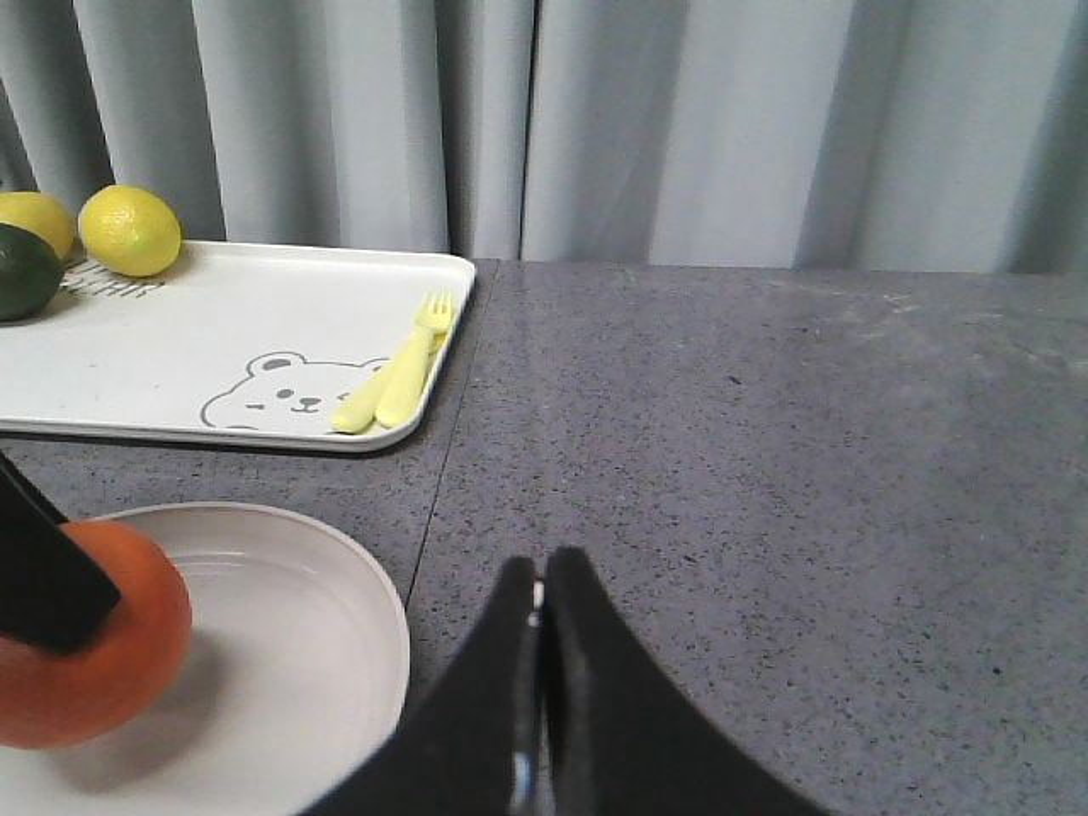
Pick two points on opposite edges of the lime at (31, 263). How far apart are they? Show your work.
Actual size ≈ 5.6 cm
Endpoints: (31, 232), (31, 315)
Apparent size = 315 - 232 = 83 px
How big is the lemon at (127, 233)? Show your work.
Actual size ≈ 6.5 cm
Endpoints: (100, 261), (163, 198)
Apparent size = sqrt((163 - 100)^2 + (261 - 198)^2) = 89 px
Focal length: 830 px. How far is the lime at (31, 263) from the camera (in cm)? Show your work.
Distance = focal length * actual size / apparent size = 830 * 5.6 / 83 = 56.0 cm
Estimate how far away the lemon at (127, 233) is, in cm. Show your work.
Distance = focal length * actual size / apparent size = 830 * 6.5 / 89 = 60.6 cm
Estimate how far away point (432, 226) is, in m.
0.703
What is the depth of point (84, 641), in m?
0.260
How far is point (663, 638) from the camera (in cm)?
34.4
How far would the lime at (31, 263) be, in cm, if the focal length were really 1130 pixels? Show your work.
Distance = focal length * actual size / apparent size = 1130 * 5.6 / 83 = 76.2 cm
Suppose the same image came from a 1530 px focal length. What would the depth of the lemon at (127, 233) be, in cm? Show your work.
Distance = focal length * actual size / apparent size = 1530 * 6.5 / 89 = 111.7 cm
